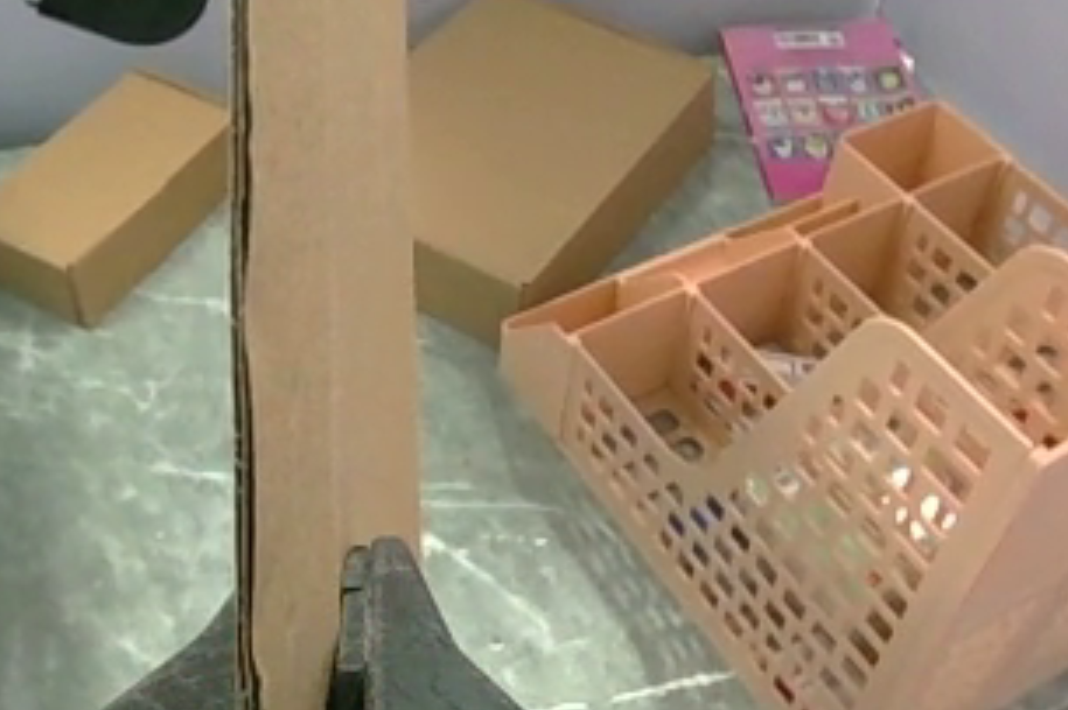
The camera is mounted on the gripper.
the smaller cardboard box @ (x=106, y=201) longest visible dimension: 18.7 cm
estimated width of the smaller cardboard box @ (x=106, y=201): 11.1 cm
